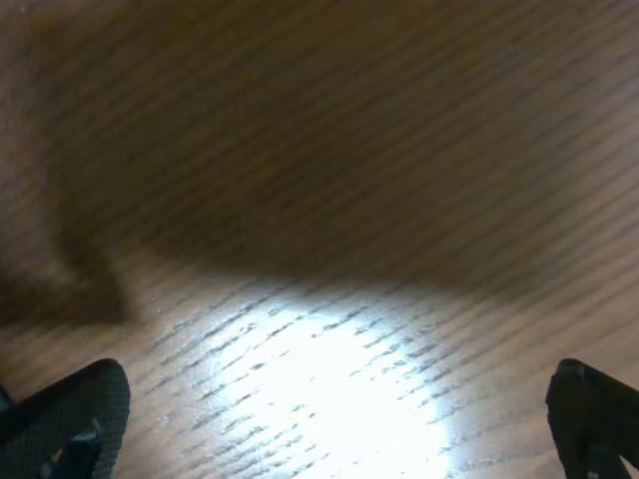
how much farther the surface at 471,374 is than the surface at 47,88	22 millimetres.
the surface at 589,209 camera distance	117 millimetres.
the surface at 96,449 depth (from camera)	86 millimetres.
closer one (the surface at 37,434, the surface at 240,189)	The surface at 37,434.
